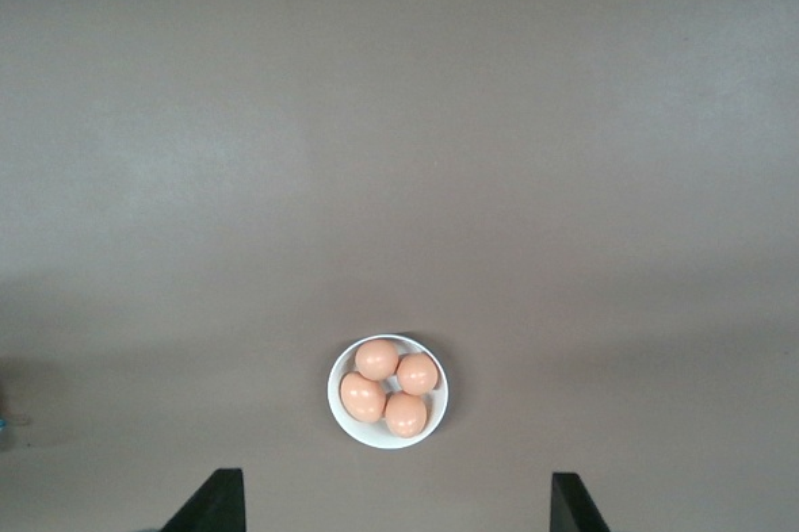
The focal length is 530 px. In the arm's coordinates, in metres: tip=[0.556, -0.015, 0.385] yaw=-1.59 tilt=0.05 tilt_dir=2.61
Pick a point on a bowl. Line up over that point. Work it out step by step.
Bowl: pixel (389, 393)
Spot straight below the gripper: (431, 292)
Offset right in the picture ≈ -0.044 m
Offset up in the picture ≈ -0.101 m
Picture right, in the arm's axes = (cos(yaw), sin(yaw)) = (cos(-1.59), sin(-1.59)) = (-0.019, -1.000)
Picture up, in the arm's axes = (-sin(yaw), cos(yaw)) = (1.000, -0.019)
Move = offset right × picture right + offset up × picture up = -0.044 × (-0.019, -1.000) + (-0.101) × (1.000, -0.019) = (-0.100, 0.046) m
Goal = tip + move = (0.556, -0.015) + (-0.100, 0.046) = (0.456, 0.031) m
Distance to move = √((-0.100)² + 0.046²) = 0.110 m
Lined up before moving (within 0.02 m)? 0.110 ≥ 0.02, so no
